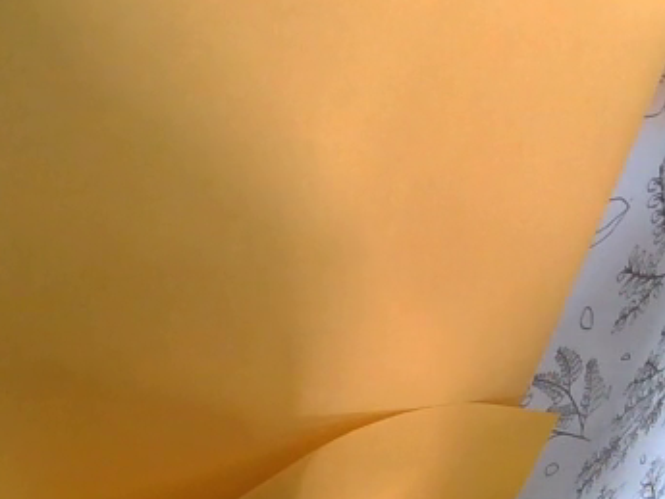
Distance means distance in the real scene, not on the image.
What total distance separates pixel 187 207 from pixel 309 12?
0.019 meters

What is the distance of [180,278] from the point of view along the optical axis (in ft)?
0.214

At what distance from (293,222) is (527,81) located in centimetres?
3.7

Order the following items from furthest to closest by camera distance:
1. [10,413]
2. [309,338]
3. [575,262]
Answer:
[575,262] > [309,338] > [10,413]

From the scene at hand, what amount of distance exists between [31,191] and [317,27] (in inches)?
1.12

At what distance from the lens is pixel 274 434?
0.083m

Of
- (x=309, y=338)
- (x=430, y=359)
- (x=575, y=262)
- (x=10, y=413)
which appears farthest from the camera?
(x=575, y=262)

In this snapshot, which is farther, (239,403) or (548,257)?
(548,257)

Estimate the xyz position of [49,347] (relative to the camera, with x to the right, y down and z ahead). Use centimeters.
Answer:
(-2.3, 0.8, 5.8)

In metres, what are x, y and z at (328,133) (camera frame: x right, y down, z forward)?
(-0.001, -0.011, 0.072)

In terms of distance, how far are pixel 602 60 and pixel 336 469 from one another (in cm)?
6.3

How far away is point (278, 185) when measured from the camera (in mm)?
70

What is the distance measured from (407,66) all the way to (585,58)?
1.36 inches

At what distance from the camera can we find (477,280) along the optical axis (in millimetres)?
102

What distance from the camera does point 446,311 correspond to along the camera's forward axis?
10.0 centimetres

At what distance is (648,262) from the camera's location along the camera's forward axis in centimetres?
14.5

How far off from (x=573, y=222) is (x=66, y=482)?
0.082m

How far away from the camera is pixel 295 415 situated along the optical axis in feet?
0.277

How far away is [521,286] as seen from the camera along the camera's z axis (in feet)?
0.367

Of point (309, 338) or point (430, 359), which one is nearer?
point (309, 338)

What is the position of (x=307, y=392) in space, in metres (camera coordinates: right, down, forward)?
(-0.003, 0.016, 0.084)

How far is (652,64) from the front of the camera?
0.114 meters

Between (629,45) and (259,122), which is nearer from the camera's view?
(259,122)
